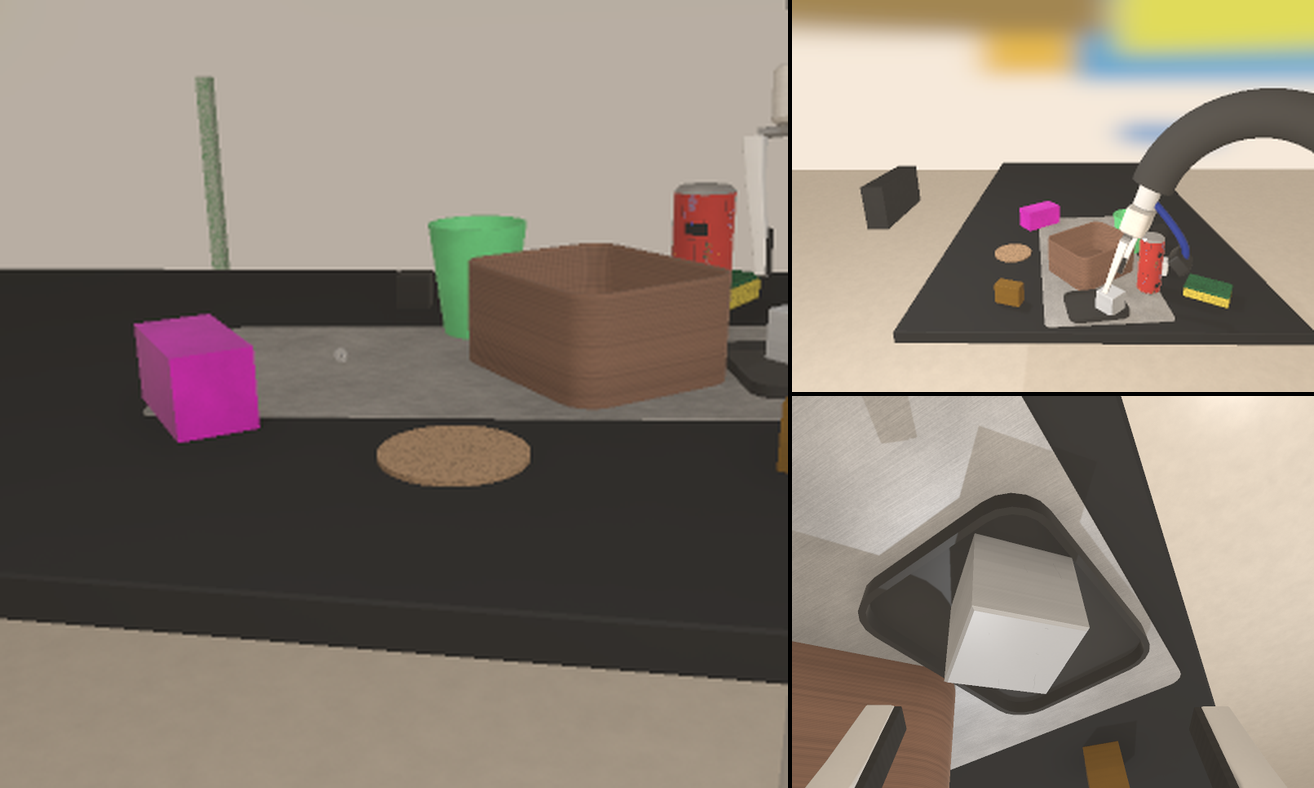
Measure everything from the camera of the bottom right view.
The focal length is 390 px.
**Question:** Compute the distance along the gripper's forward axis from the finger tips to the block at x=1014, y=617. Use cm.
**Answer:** ~2.3 centimeters

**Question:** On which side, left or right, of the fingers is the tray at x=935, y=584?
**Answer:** left

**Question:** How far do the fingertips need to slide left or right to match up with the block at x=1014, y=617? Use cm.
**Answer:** left 1.1 centimeters

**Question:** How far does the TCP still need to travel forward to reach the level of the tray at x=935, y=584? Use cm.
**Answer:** ~6.5 centimeters

